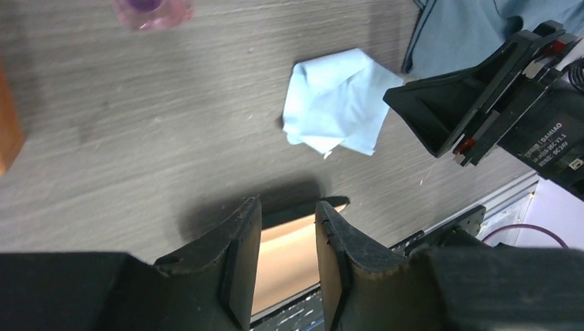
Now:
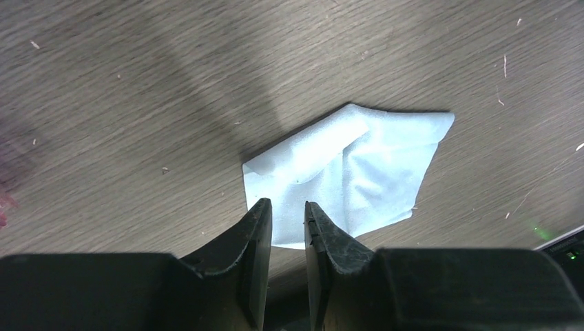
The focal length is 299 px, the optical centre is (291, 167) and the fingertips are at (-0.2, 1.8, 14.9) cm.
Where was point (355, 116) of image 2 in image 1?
[360, 54]
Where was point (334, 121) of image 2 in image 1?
[347, 55]
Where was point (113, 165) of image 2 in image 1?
[224, 32]
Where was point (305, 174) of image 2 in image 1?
[325, 88]
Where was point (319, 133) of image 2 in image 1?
[338, 61]
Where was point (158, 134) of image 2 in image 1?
[258, 22]
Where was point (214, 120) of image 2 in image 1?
[290, 27]
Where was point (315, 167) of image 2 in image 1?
[331, 85]
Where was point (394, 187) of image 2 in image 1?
[369, 119]
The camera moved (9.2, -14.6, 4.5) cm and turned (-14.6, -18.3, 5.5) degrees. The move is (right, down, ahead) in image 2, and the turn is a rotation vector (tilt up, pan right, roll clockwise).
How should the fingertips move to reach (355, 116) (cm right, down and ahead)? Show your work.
In image 1: (360, 54)
Lens distortion: small
With the camera's turn undone = (360, 54) rotated by (14.6, 18.3, -5.5) degrees = (475, -86)
Parallax in y = -86 - 116 = -202 px
Pixels from centre = -86 - 167 = -253 px
Depth = (focal length · move down - pixels from centre · move ahead) / parallax = (299 · (-14.6) - (-253) · 4.5) / (-202) = (-4365.4 - (-1138.5)) / (-202) = -3226.9 / (-202) = 16.0 cm
Right of the camera = (x - centre x) · depth / focal length = (355 - 291) · 16.0 / 299 = 3.4 cm
Down from the camera = (y - centre y) · depth / focal length = (116 - 167) · 16.0 / 299 = -2.7 cm
From the fingertips = (right, down, depth) - fingertips = (3.4, -2.7, 16.0) - (-0.2, 1.8, 14.9) = (3.6, -4.5, 1.1) cm
Between the fingers? no
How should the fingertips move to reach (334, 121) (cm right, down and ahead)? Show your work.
In image 1: (347, 55)
Lens distortion: small
With the camera's turn undone = (347, 55) rotated by (14.6, 18.3, -5.5) degrees = (456, -79)
Parallax in y = -79 - 121 = -200 px
Pixels from centre = -79 - 167 = -246 px
Depth = (focal length · move down - pixels from centre · move ahead) / parallax = (299 · (-14.6) - (-246) · 4.5) / (-200) = (-4365.4 - (-1107)) / (-200) = -3258.4 / (-200) = 16.3 cm
Right of the camera = (x - centre x) · depth / focal length = (334 - 291) · 16.3 / 299 = 2.3 cm
Down from the camera = (y - centre y) · depth / focal length = (121 - 167) · 16.3 / 299 = -2.5 cm
From the fingertips = (right, down, depth) - fingertips = (2.3, -2.5, 16.3) - (-0.2, 1.8, 14.9) = (2.5, -4.3, 1.4) cm
Between the fingers? no
